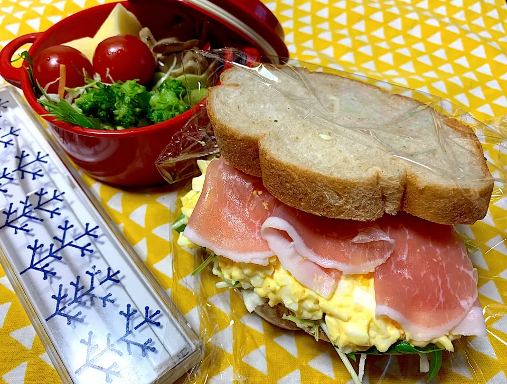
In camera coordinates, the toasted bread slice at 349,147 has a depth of 0.23 metres.
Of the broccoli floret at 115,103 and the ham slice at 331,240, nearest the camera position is the ham slice.
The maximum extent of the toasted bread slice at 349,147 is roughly 0.12 metres.
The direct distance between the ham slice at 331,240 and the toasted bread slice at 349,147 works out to 0.04 metres.
